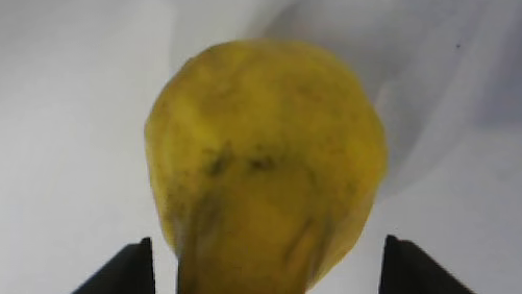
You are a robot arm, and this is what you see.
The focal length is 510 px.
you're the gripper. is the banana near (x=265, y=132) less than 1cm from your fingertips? nope
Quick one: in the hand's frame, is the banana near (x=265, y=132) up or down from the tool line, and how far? up 3.2cm
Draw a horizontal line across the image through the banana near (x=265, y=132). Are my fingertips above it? nope
